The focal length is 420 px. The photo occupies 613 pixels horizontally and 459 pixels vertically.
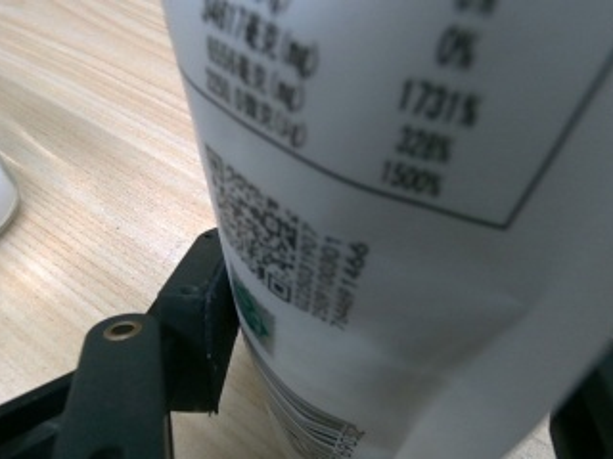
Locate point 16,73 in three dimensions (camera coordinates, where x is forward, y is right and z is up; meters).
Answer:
(0.186, -0.131, 0.071)

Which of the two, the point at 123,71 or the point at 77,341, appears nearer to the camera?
the point at 77,341

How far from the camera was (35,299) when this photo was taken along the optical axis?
12.0 centimetres

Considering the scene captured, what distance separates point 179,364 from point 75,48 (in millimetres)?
192

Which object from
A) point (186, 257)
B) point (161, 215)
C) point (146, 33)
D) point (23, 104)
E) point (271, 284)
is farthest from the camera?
point (146, 33)

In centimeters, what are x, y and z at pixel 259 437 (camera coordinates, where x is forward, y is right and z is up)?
(10.2, -1.2, -5.1)

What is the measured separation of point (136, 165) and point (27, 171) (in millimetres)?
38

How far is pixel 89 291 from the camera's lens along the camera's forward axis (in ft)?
0.402

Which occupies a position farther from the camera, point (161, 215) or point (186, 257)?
point (161, 215)

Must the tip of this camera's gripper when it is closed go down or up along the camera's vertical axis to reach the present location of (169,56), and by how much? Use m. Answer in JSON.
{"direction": "up", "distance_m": 0.092}

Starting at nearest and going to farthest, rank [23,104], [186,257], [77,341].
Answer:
1. [186,257]
2. [77,341]
3. [23,104]

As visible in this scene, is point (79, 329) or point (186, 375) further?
point (79, 329)

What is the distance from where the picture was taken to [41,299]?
12.0 centimetres

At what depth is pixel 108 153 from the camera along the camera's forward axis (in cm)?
15.8

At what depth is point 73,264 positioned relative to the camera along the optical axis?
12.8cm

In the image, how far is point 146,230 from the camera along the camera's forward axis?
138 millimetres

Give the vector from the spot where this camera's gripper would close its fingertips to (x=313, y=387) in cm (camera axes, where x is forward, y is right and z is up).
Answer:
(-4.5, -0.8, -1.9)

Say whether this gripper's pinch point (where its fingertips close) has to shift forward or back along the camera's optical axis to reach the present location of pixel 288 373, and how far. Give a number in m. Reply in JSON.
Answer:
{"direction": "back", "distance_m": 0.044}

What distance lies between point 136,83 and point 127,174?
0.059m

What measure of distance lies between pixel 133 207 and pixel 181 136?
0.040m

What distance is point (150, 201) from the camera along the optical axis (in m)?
0.145

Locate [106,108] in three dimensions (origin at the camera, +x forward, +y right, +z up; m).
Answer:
(0.176, -0.085, 0.052)

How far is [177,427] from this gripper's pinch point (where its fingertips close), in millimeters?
59

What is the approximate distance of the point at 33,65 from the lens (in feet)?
0.625

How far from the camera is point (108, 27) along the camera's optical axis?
0.712ft

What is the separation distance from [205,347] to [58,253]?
0.269 feet
